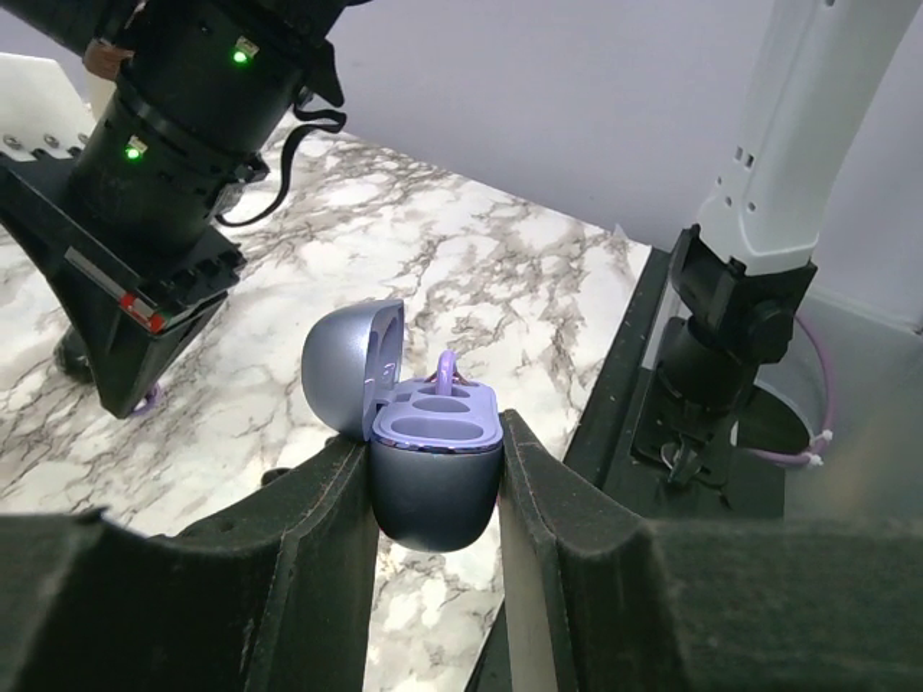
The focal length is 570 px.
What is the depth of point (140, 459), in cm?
34.2
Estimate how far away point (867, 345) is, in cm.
59.4
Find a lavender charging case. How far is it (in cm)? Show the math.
Pixel: (434, 446)
Edges: (348, 308), (481, 534)
Size in the image = √((481 - 348)² + (534 - 308)²) = 262 px
True size ≈ 5.3 cm
Depth = focal length · true size / size in the image = 570 · 5.3 / 262 = 11.5 cm
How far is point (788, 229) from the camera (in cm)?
34.2
